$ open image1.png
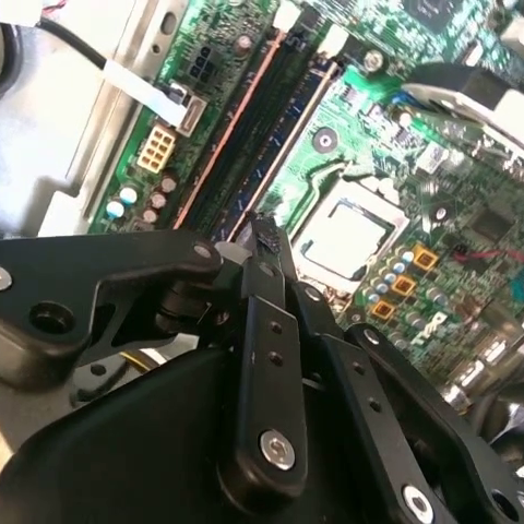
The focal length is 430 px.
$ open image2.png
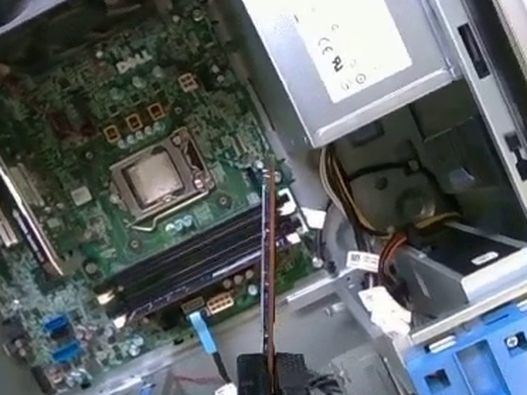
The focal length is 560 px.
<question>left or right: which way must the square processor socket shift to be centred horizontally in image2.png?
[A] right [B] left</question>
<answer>[A] right</answer>
